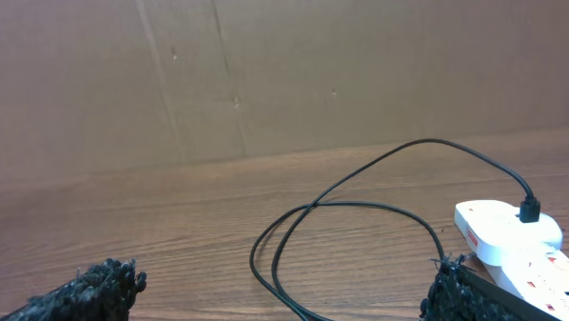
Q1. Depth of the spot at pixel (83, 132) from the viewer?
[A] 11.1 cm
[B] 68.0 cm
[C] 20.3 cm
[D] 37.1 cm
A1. B

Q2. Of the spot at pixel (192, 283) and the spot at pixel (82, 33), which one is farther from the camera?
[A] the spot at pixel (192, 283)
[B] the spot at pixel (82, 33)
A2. B

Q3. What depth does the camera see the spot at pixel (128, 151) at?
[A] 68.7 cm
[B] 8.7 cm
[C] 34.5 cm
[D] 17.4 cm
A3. A

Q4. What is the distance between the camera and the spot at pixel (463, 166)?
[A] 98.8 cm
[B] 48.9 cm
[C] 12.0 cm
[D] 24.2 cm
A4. B

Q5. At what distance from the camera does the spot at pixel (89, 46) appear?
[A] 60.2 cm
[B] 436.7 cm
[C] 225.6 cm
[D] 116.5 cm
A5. A

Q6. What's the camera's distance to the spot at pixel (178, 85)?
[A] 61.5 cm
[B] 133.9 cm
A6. A

